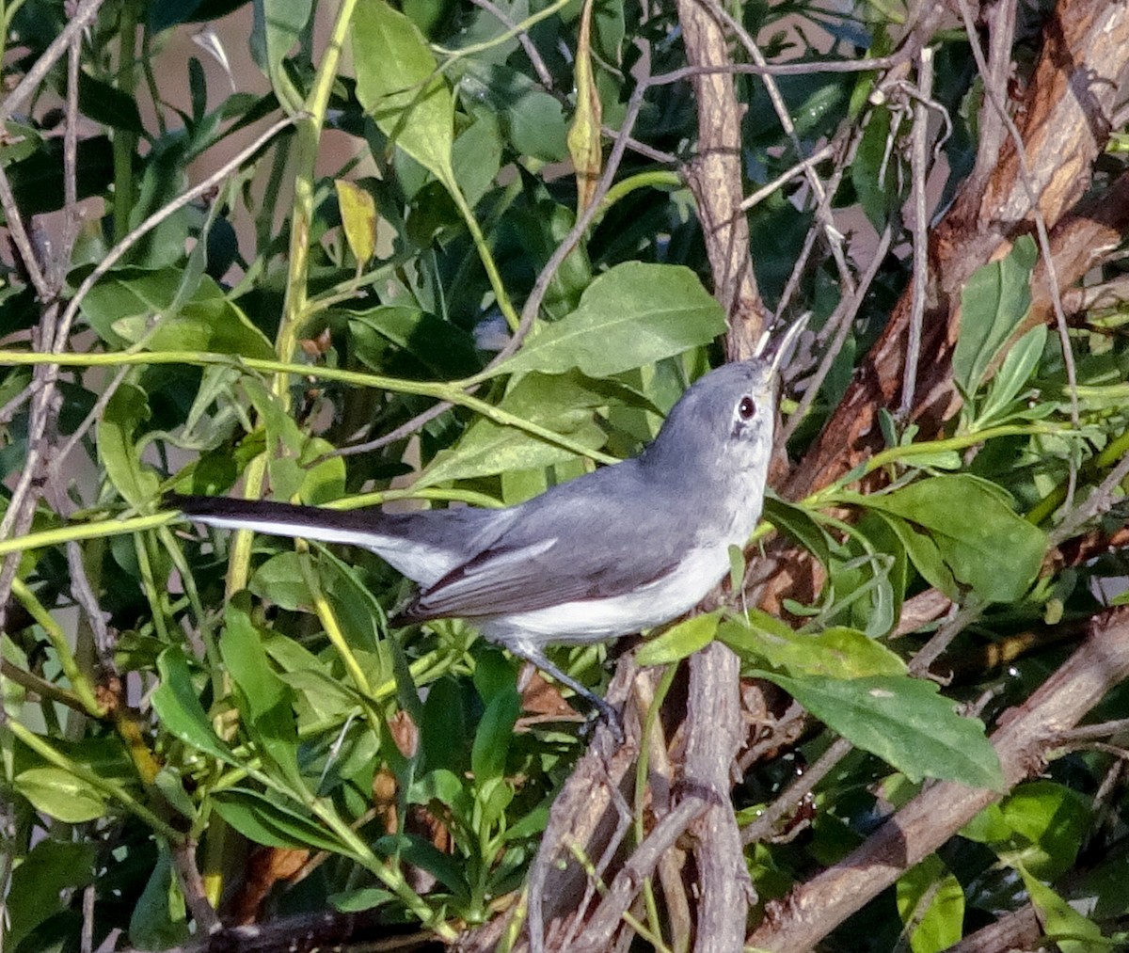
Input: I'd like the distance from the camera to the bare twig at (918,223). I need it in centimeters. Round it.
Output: Around 32 centimeters
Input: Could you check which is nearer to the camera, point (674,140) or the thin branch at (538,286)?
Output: The thin branch at (538,286)
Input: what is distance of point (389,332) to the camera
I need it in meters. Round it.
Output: Around 0.34 meters
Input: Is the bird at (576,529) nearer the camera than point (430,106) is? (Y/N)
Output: N
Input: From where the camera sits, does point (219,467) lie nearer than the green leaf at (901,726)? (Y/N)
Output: N
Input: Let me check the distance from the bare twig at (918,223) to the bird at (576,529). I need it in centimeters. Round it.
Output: Around 11 centimeters
